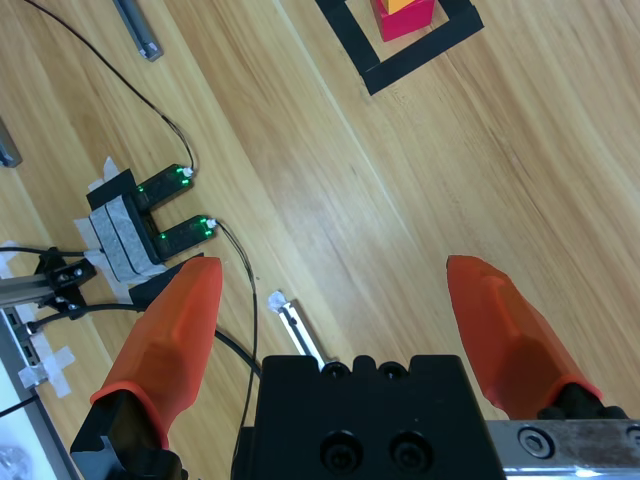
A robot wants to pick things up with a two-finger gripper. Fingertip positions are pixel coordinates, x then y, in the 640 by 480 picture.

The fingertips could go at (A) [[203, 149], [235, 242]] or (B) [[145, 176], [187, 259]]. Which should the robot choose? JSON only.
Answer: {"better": "B", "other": "misses"}

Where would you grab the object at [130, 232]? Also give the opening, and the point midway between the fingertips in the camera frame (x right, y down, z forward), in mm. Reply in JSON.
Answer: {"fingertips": [[137, 180], [179, 265]], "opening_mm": 90, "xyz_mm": [-152, -24, 367]}

